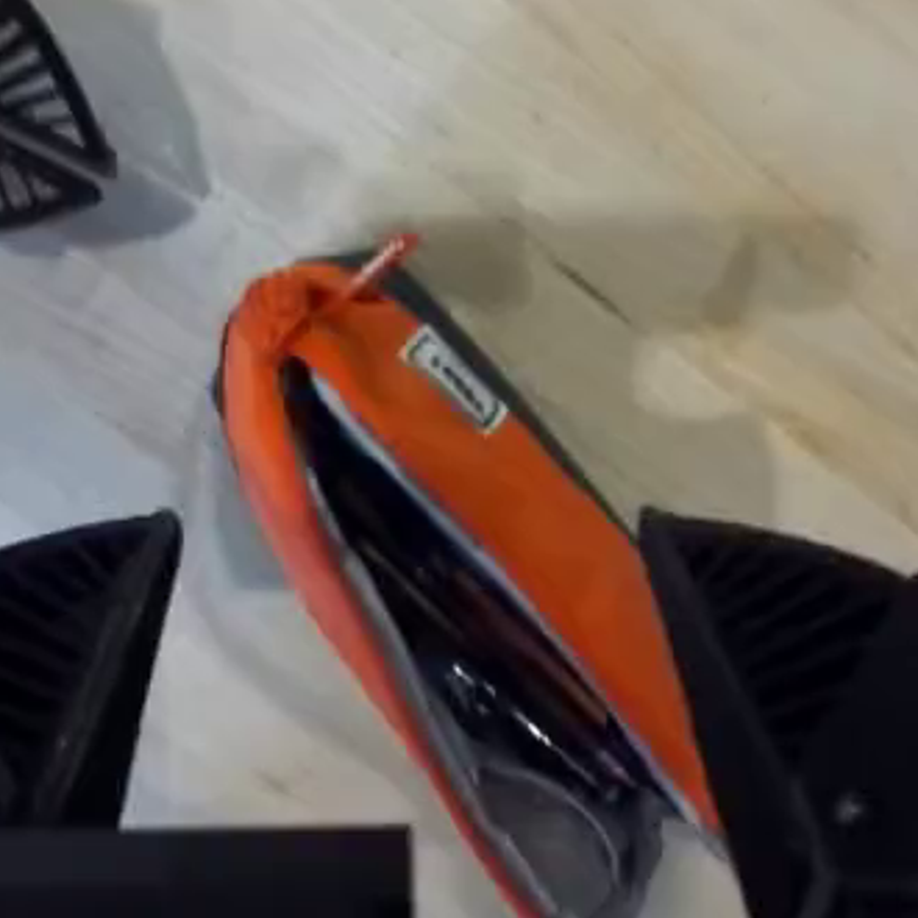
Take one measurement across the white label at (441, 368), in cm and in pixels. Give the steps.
Actual size ~ 3.4 cm
Edge pixels: (412, 339), (497, 423)
Size in pixels = sqrt((497 - 412)**2 + (423 - 339)**2) = 120 px
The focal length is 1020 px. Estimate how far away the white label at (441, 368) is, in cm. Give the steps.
Distance from the camera = focal length * actual size / size in pixels = 1020 * 3.4 / 120 = 28.9 cm
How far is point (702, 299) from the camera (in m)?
0.342
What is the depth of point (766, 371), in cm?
34.5
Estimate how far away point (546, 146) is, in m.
0.335
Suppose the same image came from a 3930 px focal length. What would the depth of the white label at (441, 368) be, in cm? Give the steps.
Distance from the camera = focal length * actual size / size in pixels = 3930 * 3.4 / 120 = 111.3 cm
